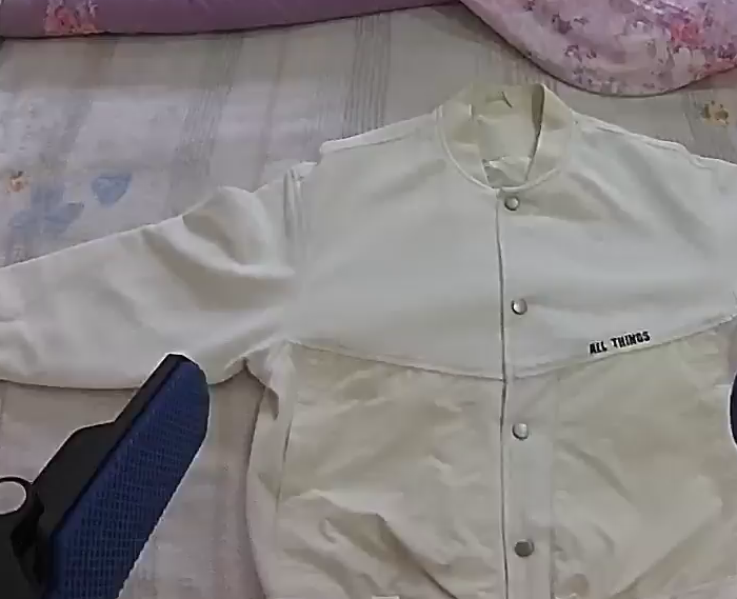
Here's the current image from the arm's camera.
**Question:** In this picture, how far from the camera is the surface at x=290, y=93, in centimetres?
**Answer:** 81.7 centimetres

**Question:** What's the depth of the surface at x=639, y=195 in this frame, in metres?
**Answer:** 0.680 metres

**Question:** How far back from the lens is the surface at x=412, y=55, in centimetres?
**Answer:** 82.0 centimetres

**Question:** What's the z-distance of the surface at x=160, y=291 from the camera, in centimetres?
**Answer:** 70.9 centimetres

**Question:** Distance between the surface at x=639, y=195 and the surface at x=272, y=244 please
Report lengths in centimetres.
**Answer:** 41.8 centimetres

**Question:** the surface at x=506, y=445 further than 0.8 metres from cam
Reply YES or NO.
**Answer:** NO

